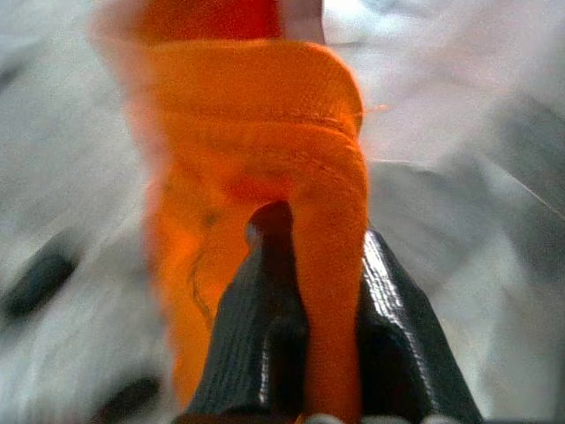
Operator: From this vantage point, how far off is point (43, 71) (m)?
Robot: 0.809 m from the camera.
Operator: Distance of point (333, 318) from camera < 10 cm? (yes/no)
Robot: yes
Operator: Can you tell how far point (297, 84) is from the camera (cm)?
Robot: The depth is 6.7 cm.
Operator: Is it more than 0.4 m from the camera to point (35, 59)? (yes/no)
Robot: yes
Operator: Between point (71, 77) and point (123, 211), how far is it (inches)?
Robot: 14.1 in
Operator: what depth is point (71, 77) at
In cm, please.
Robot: It's about 81.3 cm away.
